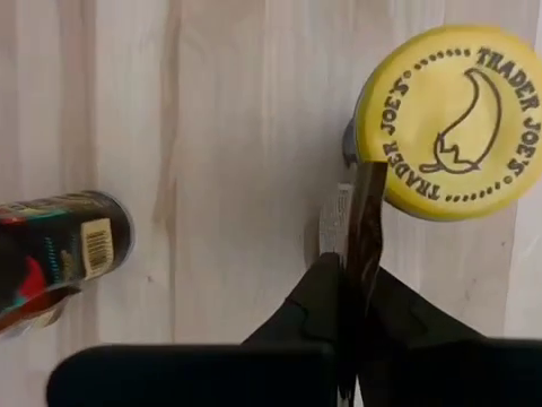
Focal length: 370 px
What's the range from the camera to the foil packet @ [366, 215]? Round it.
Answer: Around 7 centimetres.
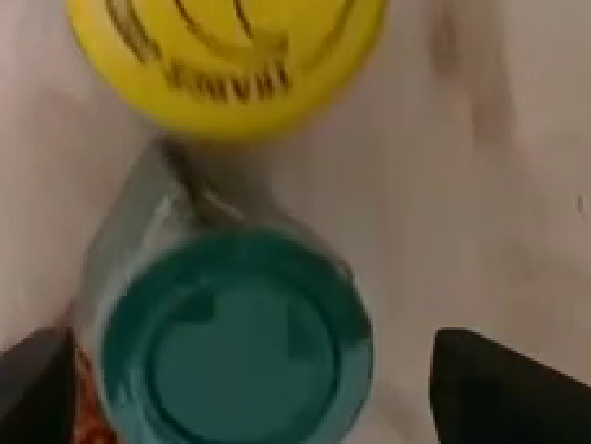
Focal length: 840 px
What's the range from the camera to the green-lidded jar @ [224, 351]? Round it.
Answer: Around 13 centimetres.
